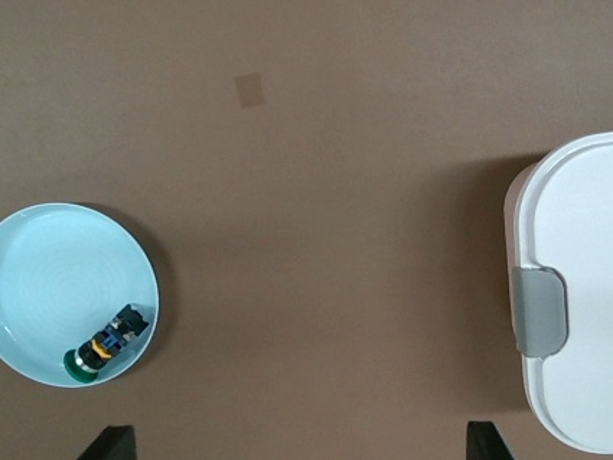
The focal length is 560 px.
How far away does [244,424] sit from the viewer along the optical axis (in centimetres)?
58.2

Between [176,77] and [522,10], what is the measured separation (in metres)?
0.33

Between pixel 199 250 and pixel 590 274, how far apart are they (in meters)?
0.35

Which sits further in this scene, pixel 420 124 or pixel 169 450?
pixel 169 450

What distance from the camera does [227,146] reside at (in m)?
0.54

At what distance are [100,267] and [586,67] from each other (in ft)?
1.65

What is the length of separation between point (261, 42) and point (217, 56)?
0.04 meters

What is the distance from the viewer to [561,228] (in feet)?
1.22

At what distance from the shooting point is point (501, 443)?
0.13 m

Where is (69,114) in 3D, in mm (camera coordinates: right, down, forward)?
(-226, -111, 547)

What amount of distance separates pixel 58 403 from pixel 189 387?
14.0 centimetres

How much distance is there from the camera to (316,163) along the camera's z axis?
1.751 ft

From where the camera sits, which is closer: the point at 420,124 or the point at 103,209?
the point at 420,124

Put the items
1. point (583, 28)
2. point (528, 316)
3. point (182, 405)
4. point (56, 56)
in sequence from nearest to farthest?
1. point (528, 316)
2. point (583, 28)
3. point (56, 56)
4. point (182, 405)

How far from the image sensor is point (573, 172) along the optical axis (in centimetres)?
36.4

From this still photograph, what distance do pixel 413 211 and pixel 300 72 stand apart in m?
0.17

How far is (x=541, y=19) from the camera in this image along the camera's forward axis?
0.50 m

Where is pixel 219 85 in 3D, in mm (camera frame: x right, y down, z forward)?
(-81, -136, 530)

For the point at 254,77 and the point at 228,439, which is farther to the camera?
the point at 228,439

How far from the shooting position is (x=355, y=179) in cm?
53.3

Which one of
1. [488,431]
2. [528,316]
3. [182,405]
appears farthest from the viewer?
[182,405]

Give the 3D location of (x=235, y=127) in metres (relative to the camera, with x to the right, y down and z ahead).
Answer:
(-0.066, -0.097, 0.535)

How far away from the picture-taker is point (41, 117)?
1.803 ft
